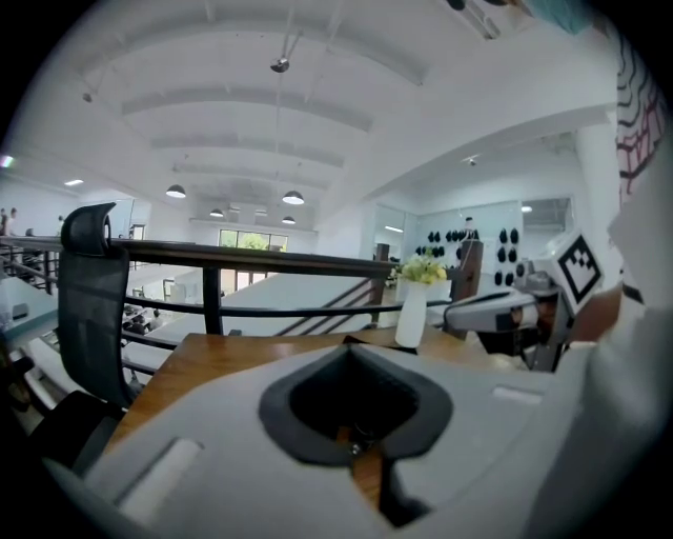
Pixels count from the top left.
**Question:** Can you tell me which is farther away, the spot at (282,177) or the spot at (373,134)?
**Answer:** The spot at (282,177).

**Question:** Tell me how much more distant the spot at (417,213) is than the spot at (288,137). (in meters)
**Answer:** About 1.34 meters.

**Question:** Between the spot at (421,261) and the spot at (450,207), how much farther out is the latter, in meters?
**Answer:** About 2.89 meters.

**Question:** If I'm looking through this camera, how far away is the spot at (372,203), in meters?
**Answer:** About 3.58 meters.

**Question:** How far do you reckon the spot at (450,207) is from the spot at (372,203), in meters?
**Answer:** About 1.99 meters.

